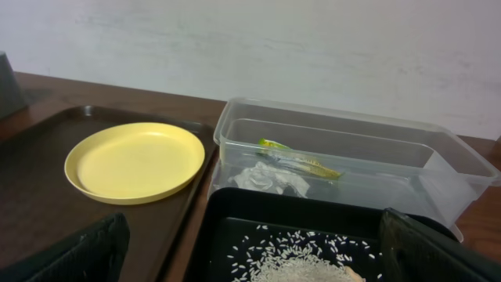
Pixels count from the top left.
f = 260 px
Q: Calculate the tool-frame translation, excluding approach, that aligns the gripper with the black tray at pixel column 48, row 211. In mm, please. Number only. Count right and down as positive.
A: -232, 124
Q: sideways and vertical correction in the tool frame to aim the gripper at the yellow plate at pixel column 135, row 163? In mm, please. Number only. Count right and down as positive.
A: -170, 116
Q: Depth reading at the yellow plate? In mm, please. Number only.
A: 376
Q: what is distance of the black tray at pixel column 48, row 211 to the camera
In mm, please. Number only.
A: 290
